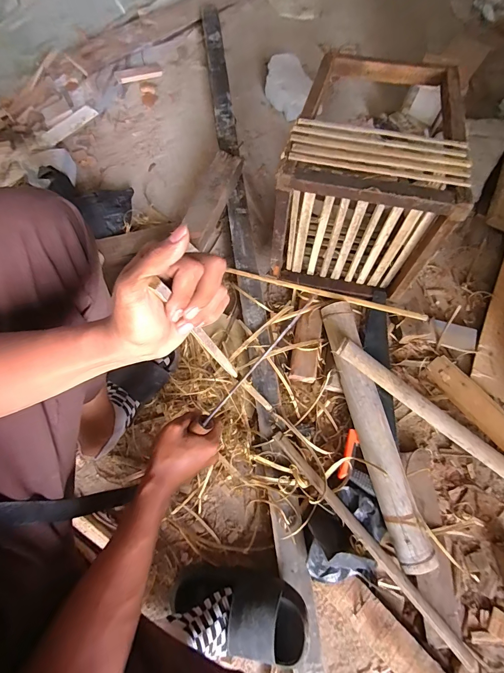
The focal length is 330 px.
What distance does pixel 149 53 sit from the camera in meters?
1.086

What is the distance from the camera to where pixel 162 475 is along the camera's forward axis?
16.48 inches

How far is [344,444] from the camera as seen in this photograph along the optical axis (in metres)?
0.681

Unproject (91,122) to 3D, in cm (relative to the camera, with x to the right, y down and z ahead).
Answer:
(-49.1, -65.4, 99.8)

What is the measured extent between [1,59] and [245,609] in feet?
5.079

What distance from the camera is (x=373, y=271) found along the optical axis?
710 mm

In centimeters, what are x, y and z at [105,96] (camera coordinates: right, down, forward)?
(-46.7, -76.7, 104.1)

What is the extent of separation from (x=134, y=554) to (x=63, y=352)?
9.38 inches

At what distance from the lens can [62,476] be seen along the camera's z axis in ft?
1.291

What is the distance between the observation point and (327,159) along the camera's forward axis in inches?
20.67

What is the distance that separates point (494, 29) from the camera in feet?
3.633

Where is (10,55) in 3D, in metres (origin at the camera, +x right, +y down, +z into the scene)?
(-0.735, -0.854, 0.991)

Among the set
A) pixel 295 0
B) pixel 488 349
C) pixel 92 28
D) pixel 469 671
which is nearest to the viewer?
pixel 469 671

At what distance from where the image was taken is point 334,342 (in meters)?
0.704

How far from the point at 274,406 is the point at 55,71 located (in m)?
1.282

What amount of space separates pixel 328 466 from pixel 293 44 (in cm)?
143.5

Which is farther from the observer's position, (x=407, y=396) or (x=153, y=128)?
(x=153, y=128)

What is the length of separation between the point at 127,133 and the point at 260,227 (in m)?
0.532

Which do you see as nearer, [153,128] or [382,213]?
[382,213]

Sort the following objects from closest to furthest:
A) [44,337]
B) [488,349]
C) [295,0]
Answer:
[44,337] < [488,349] < [295,0]

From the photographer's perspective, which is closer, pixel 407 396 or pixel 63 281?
pixel 63 281

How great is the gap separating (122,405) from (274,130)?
89.0cm

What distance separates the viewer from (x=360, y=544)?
22.72 inches
